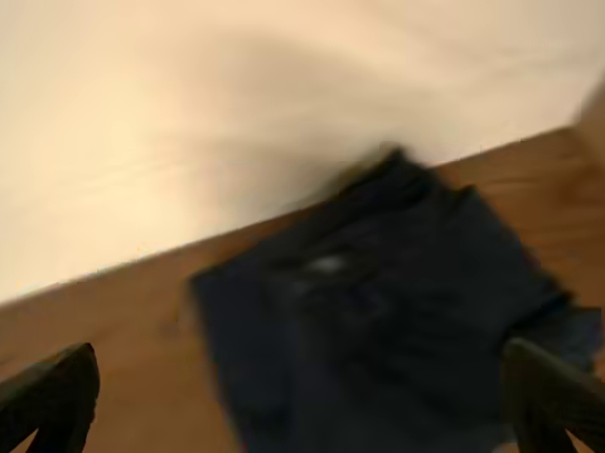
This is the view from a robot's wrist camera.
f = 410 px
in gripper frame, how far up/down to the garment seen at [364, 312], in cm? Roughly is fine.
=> Down: 15 cm.
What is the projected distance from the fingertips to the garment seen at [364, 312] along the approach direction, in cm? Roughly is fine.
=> 23 cm.
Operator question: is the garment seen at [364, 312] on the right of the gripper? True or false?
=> True.
